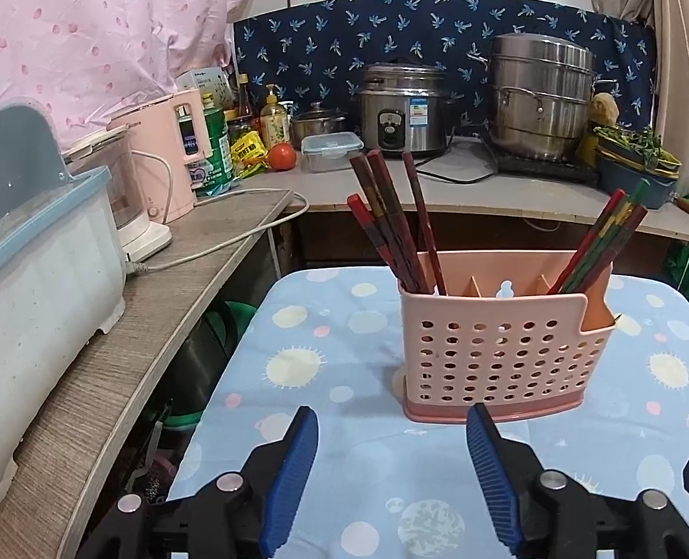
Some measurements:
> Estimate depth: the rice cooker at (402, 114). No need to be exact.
83 cm
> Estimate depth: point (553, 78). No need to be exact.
63 cm
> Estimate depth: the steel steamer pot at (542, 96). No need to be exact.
65 cm
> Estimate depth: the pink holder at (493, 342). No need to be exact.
24 cm
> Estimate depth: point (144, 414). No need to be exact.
53 cm
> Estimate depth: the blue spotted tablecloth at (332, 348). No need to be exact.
41 cm
